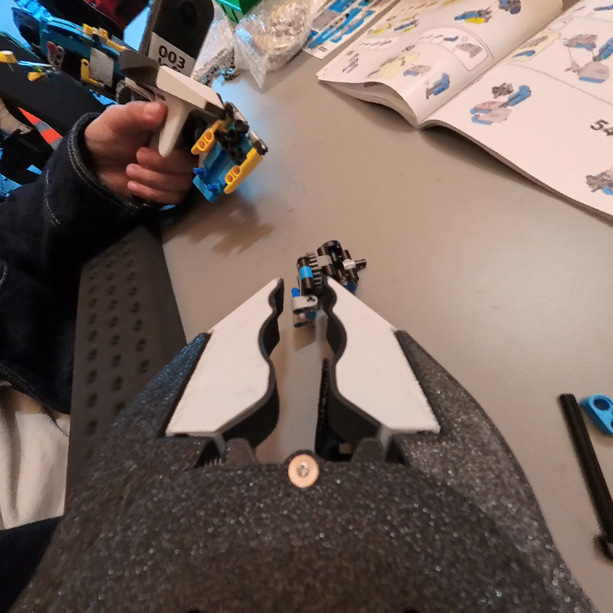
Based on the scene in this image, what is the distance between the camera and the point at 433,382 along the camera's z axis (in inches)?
2.95

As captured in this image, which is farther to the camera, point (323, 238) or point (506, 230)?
point (323, 238)

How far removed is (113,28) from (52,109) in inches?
84.56

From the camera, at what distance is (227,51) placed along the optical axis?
0.462 metres

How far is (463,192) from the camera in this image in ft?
0.560

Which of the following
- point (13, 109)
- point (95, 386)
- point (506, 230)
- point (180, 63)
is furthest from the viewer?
point (13, 109)

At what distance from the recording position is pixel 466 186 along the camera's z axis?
0.171 metres

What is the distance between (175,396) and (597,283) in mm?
186

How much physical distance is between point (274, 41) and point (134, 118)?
0.765 feet

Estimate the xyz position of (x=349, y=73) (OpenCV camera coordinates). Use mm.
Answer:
(44, -239, 264)

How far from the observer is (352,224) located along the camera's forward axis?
0.651 feet

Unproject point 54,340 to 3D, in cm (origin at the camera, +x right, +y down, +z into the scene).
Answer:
(-29.3, 3.9, 29.9)

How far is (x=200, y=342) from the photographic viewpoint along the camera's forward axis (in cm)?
8.9

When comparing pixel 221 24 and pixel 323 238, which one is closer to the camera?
pixel 323 238

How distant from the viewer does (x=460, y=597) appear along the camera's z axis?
37 mm

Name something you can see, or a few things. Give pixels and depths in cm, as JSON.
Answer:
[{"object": "black axle", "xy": [584, 464], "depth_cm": 10.0}, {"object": "open instruction booklet", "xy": [497, 83], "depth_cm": 17.7}, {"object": "assembly", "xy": [225, 162], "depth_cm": 19.7}]

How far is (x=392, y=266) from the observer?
0.170 metres

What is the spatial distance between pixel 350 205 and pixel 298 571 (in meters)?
0.211
